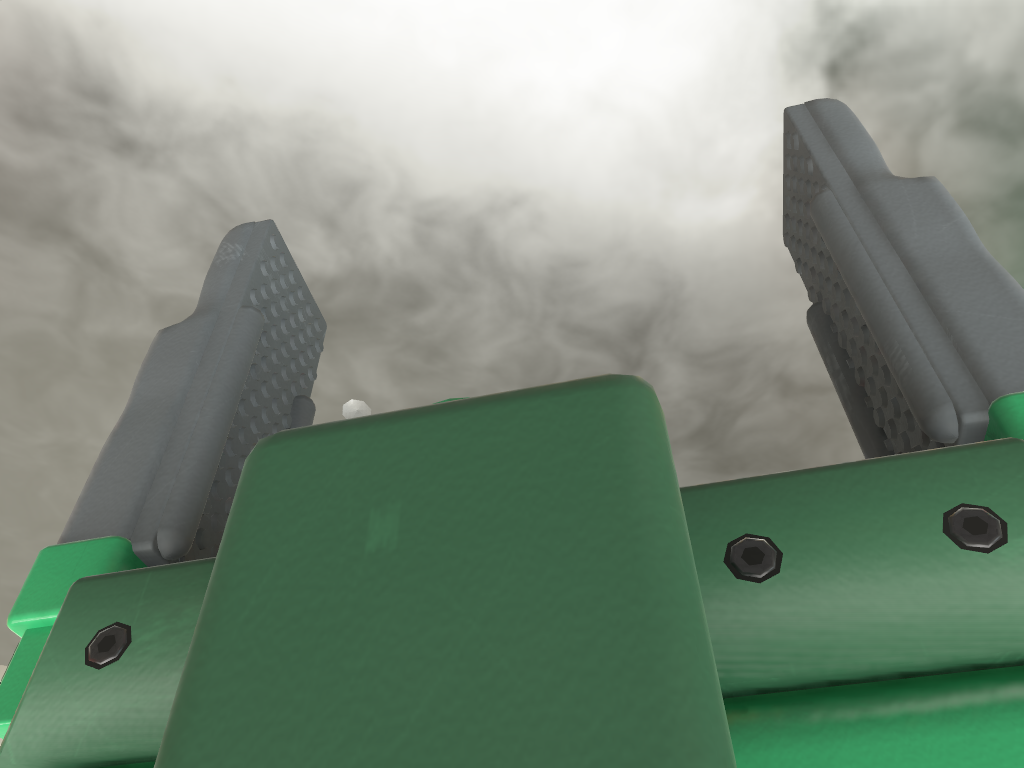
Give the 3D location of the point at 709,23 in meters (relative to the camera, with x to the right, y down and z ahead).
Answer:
(0.095, -0.173, 0.383)

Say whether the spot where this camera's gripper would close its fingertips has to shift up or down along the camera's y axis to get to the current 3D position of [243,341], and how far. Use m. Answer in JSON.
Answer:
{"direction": "down", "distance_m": 0.024}

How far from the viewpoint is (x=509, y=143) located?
42.4 cm

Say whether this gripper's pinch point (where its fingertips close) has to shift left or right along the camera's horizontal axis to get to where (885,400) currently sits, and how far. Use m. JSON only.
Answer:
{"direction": "right", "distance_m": 0.047}

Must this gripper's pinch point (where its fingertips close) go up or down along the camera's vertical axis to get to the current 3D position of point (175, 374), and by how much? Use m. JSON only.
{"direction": "down", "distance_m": 0.029}

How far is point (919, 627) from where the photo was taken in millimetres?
61

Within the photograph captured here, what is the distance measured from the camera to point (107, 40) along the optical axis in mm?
384

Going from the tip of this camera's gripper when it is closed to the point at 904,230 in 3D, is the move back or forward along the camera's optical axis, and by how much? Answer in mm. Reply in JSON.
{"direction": "back", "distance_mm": 48}

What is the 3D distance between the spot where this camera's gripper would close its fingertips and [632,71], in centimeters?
27.9

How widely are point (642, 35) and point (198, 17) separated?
8.33 inches

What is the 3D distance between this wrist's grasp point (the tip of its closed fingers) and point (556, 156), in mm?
290

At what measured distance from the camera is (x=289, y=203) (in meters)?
0.447

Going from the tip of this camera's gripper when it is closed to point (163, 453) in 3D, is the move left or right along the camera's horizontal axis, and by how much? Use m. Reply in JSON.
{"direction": "left", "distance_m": 0.052}

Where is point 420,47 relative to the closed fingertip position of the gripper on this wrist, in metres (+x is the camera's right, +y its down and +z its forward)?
(-0.048, -0.133, 0.233)

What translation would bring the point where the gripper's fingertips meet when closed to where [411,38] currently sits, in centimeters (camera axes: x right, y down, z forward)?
(-5.2, -13.6, 23.0)

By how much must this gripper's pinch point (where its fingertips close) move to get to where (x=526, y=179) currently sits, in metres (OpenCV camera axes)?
(0.004, -0.082, 0.284)

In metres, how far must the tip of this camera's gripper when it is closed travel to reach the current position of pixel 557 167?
0.293

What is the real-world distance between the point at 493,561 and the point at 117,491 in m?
0.078

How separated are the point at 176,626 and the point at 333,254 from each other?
1.355 ft

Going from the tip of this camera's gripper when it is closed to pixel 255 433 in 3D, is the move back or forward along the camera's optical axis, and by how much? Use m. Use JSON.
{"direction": "back", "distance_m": 0.024}
